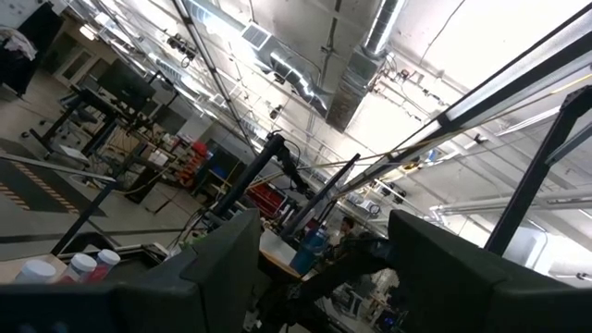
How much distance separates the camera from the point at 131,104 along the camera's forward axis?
326.3cm

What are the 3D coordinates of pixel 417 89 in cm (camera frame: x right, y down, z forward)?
(106.6, -71.5, 267.4)

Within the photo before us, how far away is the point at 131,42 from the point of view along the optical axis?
4.30 metres

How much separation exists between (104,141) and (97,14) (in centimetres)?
218.5

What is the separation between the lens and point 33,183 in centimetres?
228.6

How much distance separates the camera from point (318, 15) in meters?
2.64

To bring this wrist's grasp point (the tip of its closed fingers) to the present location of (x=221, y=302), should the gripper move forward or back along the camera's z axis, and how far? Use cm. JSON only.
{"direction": "back", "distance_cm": 4.2}

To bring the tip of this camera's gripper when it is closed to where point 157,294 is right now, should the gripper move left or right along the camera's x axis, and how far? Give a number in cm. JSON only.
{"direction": "left", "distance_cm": 3.1}

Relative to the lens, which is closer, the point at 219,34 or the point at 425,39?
the point at 425,39

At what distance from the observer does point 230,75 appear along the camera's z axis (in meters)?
4.41

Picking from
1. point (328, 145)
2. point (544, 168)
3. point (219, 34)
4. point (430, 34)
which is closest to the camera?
point (544, 168)

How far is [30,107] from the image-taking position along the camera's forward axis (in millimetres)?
3474

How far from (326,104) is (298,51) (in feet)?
2.22

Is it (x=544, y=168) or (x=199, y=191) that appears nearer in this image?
(x=544, y=168)

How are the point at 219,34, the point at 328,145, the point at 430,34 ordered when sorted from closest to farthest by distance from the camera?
the point at 430,34 → the point at 219,34 → the point at 328,145

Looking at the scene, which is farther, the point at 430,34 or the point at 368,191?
the point at 368,191

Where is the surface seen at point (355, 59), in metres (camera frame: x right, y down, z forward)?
(0.453, -0.869, 2.374)

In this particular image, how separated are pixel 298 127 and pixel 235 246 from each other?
4.56m

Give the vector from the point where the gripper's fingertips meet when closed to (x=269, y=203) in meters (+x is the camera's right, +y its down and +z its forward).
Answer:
(-0.362, 0.393, 3.528)

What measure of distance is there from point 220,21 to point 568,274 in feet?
14.10

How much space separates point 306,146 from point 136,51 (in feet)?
9.46

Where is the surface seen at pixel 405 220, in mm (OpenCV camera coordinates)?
(33, 16, 93)

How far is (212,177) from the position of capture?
4.38 metres

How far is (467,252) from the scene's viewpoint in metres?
0.07

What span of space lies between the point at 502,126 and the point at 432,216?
6.177ft

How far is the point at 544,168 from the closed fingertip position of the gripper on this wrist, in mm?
780

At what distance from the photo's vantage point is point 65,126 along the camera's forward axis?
3130 mm
